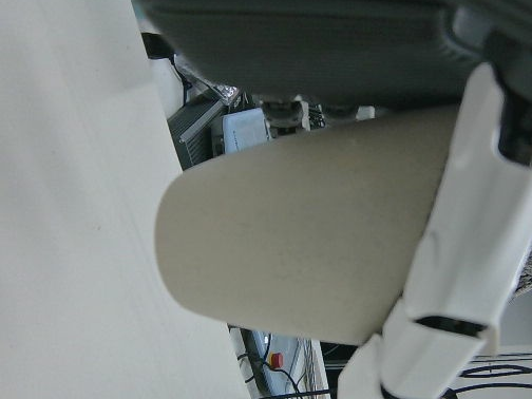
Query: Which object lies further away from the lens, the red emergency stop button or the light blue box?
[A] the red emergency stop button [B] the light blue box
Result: [A]
